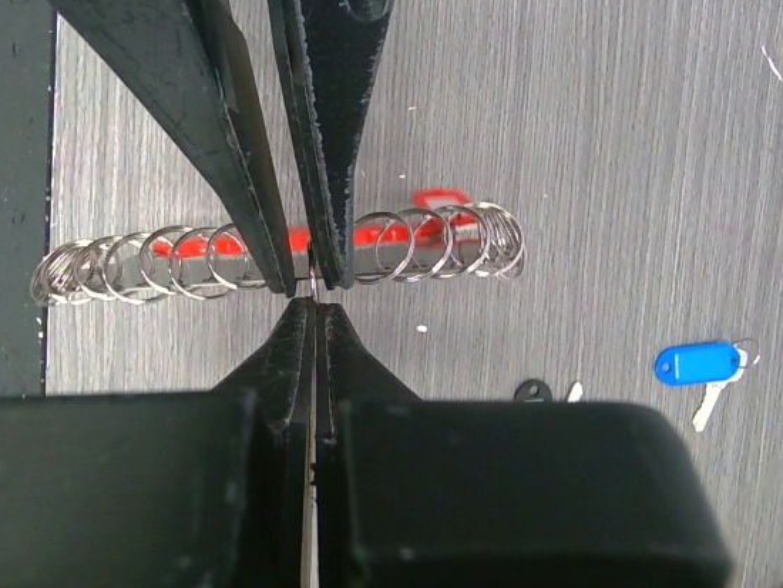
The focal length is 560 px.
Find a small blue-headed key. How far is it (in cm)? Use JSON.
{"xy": [715, 360], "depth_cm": 31.0}
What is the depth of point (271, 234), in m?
0.124
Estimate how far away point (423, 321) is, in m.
0.294
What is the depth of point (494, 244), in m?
0.159
